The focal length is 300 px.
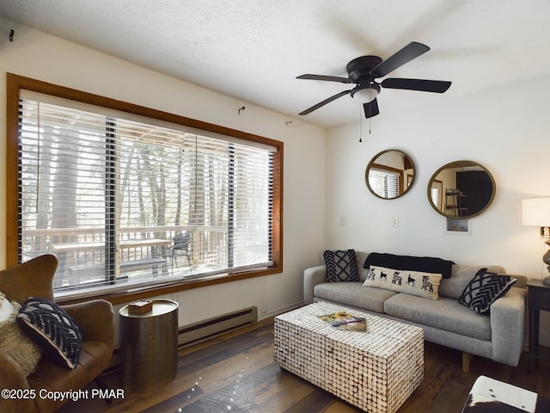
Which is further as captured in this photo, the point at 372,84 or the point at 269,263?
the point at 269,263

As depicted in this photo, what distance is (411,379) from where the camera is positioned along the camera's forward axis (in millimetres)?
2021

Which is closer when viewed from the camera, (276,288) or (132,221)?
(132,221)

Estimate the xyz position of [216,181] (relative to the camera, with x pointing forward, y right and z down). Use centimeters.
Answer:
(320, -63, -26)

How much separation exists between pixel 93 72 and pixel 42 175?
891 mm

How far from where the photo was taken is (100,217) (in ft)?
8.00

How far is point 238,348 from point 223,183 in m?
1.67

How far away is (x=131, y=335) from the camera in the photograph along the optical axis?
209 centimetres

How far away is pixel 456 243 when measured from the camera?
322 cm

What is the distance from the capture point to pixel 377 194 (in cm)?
385

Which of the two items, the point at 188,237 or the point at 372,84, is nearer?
the point at 372,84

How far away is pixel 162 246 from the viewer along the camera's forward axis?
110 inches

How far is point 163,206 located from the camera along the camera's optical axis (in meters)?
2.78

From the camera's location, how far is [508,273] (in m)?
2.90

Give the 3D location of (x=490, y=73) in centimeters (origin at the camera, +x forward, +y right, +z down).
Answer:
(269, 195, -120)

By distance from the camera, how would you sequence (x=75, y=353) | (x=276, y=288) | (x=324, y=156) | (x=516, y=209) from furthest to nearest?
(x=324, y=156), (x=276, y=288), (x=516, y=209), (x=75, y=353)

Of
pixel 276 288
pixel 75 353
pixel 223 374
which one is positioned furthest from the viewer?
pixel 276 288

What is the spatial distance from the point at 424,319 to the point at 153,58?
3.21m

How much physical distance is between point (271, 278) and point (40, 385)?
2461 mm

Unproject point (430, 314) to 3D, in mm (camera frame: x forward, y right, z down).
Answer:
(2582, 1353, 936)

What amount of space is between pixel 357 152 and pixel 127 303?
10.7ft

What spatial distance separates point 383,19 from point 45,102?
2430 mm

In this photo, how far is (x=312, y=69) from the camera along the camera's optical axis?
2623mm
